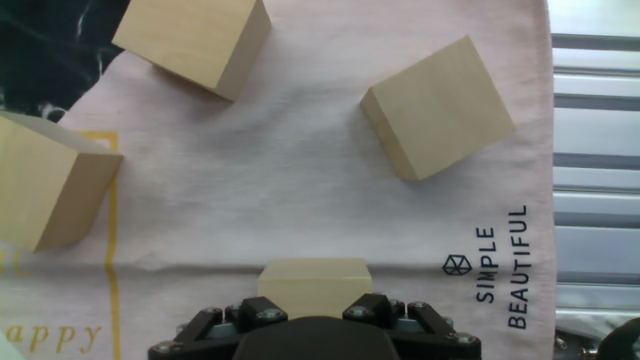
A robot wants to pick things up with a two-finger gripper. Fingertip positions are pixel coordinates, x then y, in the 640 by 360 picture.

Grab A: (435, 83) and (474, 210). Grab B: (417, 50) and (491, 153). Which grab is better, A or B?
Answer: B

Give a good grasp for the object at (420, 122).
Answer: [[428, 36], [471, 171]]

